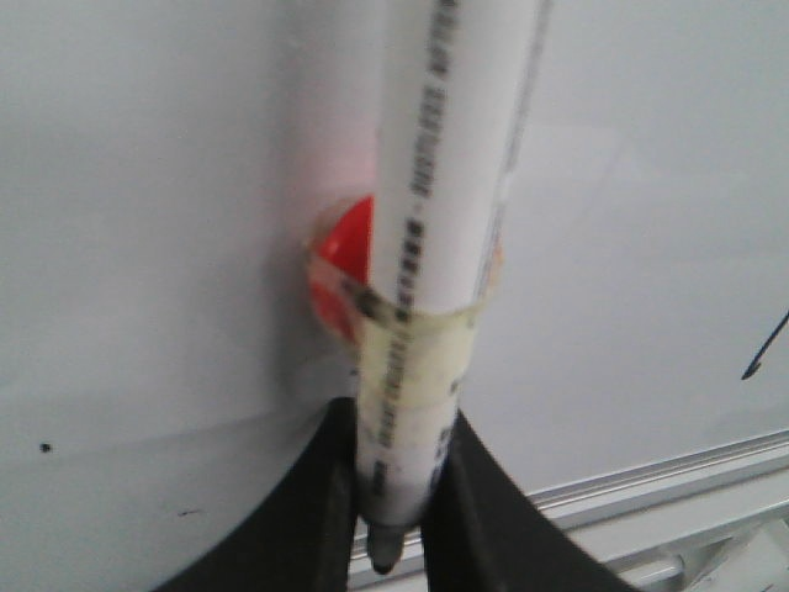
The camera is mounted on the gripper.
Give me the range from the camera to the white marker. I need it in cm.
5.9

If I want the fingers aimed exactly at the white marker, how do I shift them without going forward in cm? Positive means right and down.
(0.6, -7.0)

